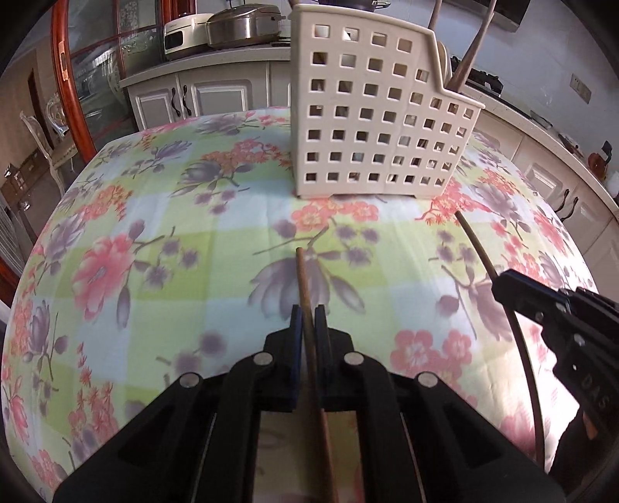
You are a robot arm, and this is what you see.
Input: From the camera's point of view, how much farther is pixel <138, 246> than pixel <178, 355>? Answer in a sentence.
Output: How much farther pixel <138, 246> is than pixel <178, 355> from the camera: 0.044 m.
Input: what is distance of pixel <154, 210> to the camera
Answer in a sentence.
Output: Measured from the camera, pixel <154, 210> is 0.182 m away.
Input: Let me know the depth of pixel <445, 288>. Answer in a sentence.
Output: Pixel <445, 288> sits 0.147 m from the camera.
Input: I'd like the distance from the camera to pixel <264, 276>. Answer in a sentence.
Output: Seen from the camera, pixel <264, 276> lies at a depth of 0.148 m.
Input: How far is pixel <154, 210> from pixel <206, 246>? Answer in a sentence.
Output: The straight-line distance between pixel <154, 210> and pixel <206, 246> is 0.078 m.
Input: Tell me how far into the scene pixel <206, 246> sits, measured from the camera. Answer in a sentence.
Output: Relative to the camera, pixel <206, 246> sits at a depth of 0.160 m.
